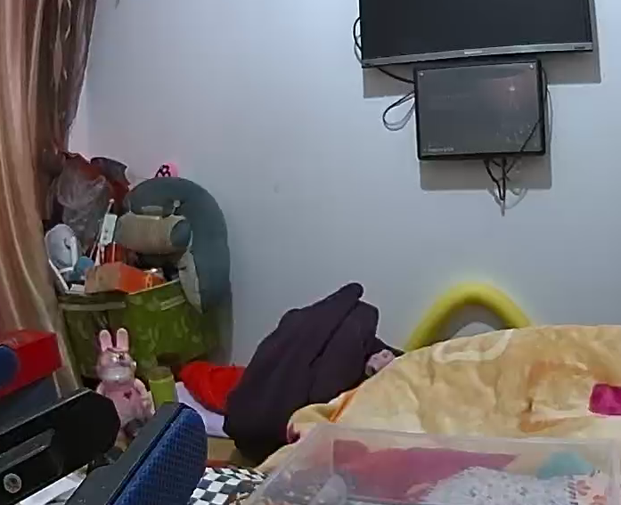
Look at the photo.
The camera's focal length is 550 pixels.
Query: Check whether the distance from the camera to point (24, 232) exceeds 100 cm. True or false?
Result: True
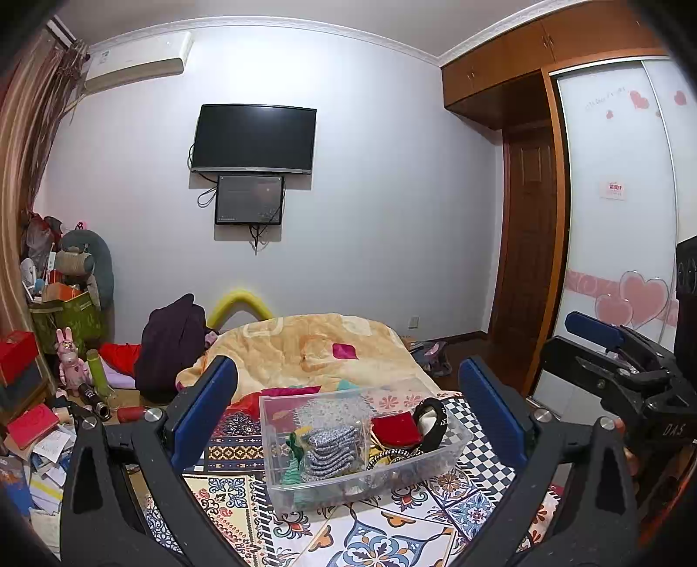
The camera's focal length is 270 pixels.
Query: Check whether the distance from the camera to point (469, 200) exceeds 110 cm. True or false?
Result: True
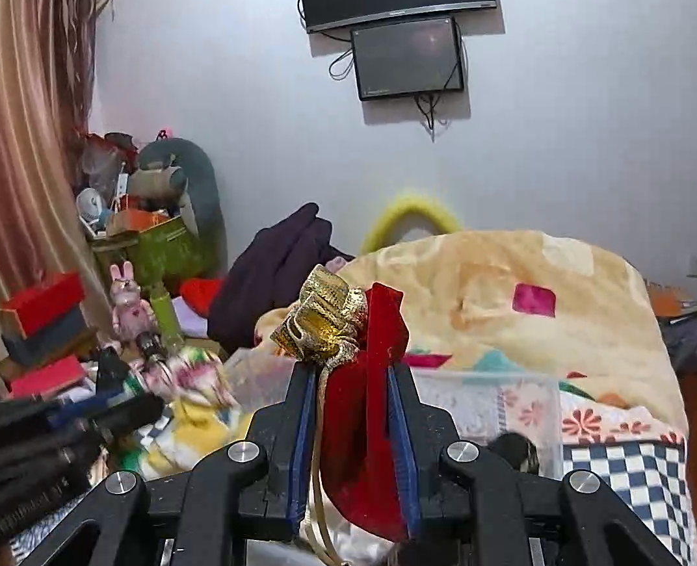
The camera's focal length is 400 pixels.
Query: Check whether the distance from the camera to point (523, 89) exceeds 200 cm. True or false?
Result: False
